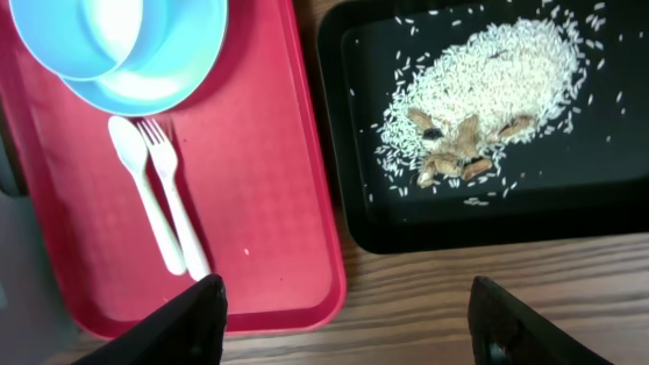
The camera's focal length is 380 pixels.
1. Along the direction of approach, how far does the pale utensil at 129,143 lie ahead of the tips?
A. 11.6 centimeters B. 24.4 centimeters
B
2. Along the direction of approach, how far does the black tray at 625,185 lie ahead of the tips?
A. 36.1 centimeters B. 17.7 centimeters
B
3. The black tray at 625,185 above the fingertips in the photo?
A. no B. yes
B
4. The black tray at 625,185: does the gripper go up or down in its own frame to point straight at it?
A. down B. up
A
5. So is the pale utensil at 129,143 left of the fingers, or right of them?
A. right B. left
B
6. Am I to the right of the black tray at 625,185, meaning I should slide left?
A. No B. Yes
A
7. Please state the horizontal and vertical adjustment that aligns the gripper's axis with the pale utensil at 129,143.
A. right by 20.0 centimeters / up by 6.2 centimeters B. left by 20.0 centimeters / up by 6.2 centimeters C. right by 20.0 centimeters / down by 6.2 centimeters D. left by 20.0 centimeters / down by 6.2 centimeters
D
